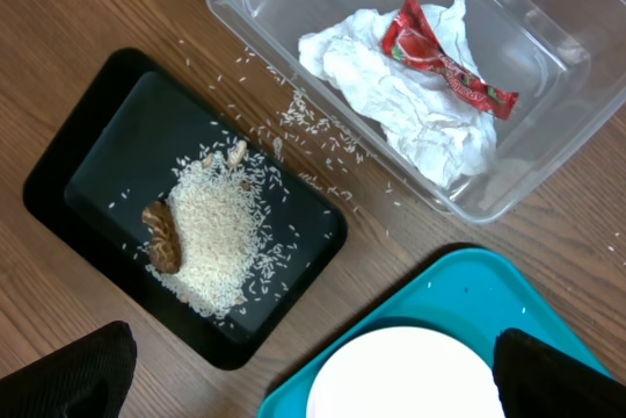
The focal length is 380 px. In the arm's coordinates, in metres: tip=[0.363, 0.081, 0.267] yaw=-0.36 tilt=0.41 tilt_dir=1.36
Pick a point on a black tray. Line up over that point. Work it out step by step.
Black tray: at (138, 125)
Where the gripper would land: (334, 232)
Gap right in the picture ≈ -0.196 m
Gap up in the picture ≈ 0.104 m
Picture right, in the arm's axes = (cos(yaw), sin(yaw)) = (cos(-0.36), sin(-0.36)) = (0.936, -0.352)
Picture up, in the arm's axes = (-sin(yaw), cos(yaw)) = (0.352, 0.936)
Move = gap right × picture right + gap up × picture up = -0.196 × (0.936, -0.352) + 0.104 × (0.352, 0.936) = (-0.147, 0.166) m
Goal = tip + move = (0.363, 0.081) + (-0.147, 0.166) = (0.216, 0.247) m
Distance to move = √((-0.147)² + 0.166²) = 0.222 m
Lined up before the move (within 0.02 m)? 0.222 ≥ 0.02, so no
